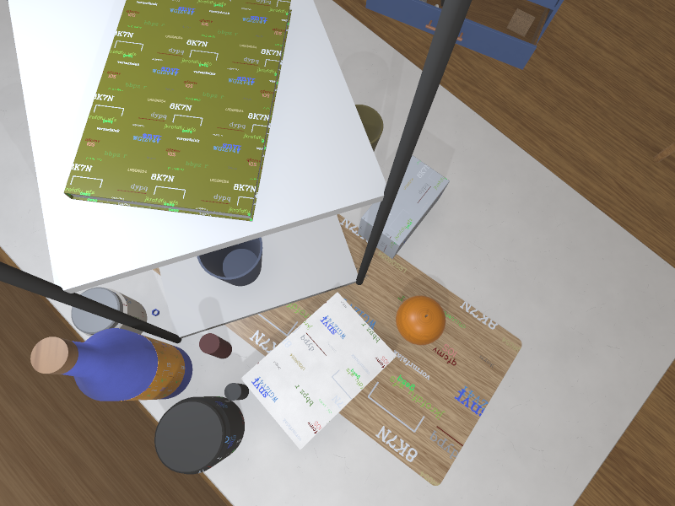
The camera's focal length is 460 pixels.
From the camera's point of view, is the cylinder @ (215, 346) more than 10 inches away? (Y/N)
Answer:
Y
Which object lies further away from the lens, the spot at (82, 199) or the jar @ (198, 433)?
Answer:
the jar @ (198, 433)
how far away is the book @ (318, 369) from the camera in this shot
Round it. Say it as you would aloud.
Answer:
twenty-five inches
Verify: the spot at (173, 443) has smaller depth from the camera than the box @ (406, 207). (Y/N)
Answer:
Y
distance camera the spot at (368, 264)
Round it. Say it as you would aloud.
Answer:
twenty-four inches
What depth would a depth sensor at the camera report for the spot at (592, 112)? Round it. Say it as you would aloud.
Answer:
seventy-four inches
Checking: how far is the spot at (112, 78) from my camera right now? Round it. Say it as you would aloud.
Answer:
sixteen inches
Give the depth of the spot at (329, 317) relative to the camera. Round it. Say it as you would aloud.
Answer:
twenty-six inches
